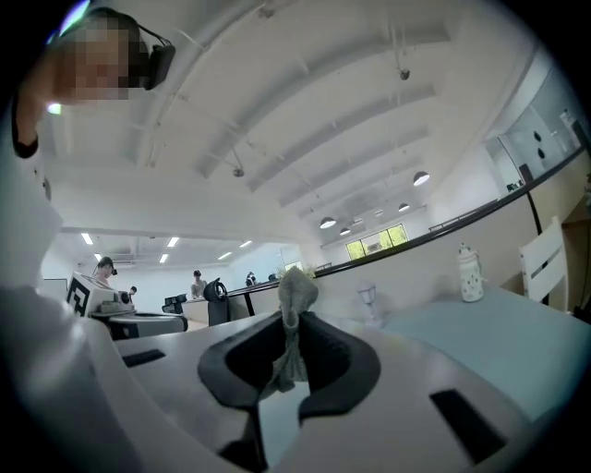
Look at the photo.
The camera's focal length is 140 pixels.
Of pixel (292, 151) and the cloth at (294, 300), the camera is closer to the cloth at (294, 300).
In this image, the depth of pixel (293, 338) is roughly 0.3 feet.
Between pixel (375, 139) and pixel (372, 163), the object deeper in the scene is pixel (372, 163).
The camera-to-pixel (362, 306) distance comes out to 1.8 feet.
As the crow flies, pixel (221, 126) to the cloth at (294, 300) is 9.5 feet.
